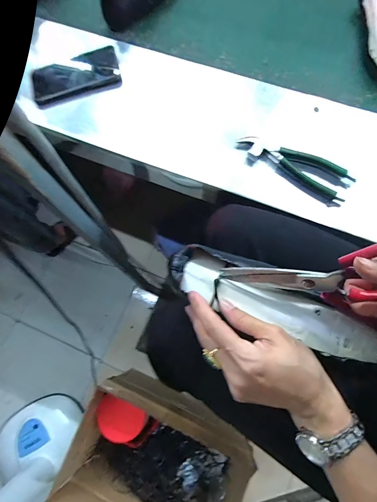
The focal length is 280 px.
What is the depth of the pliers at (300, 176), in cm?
46.0
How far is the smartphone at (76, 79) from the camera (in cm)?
52.6
